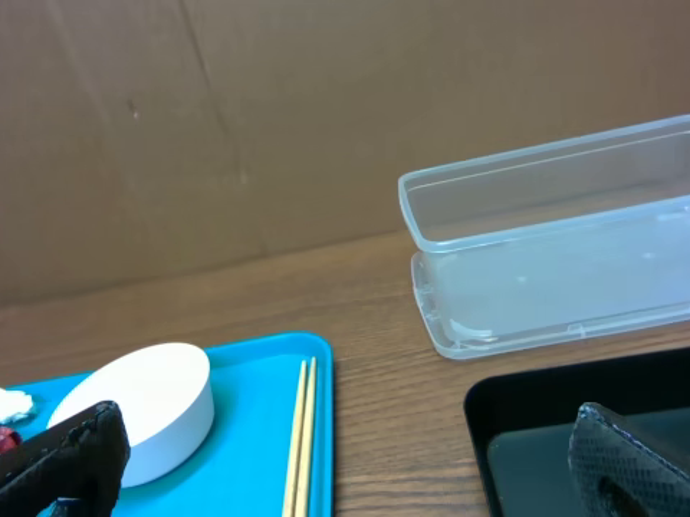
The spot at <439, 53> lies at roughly 53.7 cm from the camera.
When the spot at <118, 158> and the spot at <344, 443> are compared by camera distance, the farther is the spot at <118, 158>.
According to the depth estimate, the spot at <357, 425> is 34.3 cm from the camera.
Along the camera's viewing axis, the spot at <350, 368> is 40.4 cm out.
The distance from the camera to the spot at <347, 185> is 61.1 cm.
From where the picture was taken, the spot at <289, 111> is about 56.7 cm away.
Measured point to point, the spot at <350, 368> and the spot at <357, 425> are 6.8 cm apart.
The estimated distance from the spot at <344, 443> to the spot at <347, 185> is 36.1 cm.
